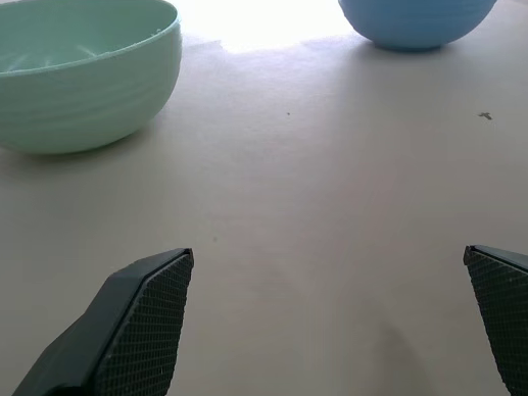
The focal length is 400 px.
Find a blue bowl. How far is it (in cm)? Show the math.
Location: (398, 13)
Edges: (345, 14), (486, 14)
Apparent size = 486 - 345 = 141 px
Physical size ≈ 10.0 cm
Distance from the camera = focal length * physical size / apparent size = 400 * 10.0 / 141 = 28.4 cm
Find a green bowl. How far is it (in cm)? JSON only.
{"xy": [69, 72], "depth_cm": 16.9}
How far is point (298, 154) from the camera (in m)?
0.211
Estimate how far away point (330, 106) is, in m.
0.250
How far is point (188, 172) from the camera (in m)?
0.203
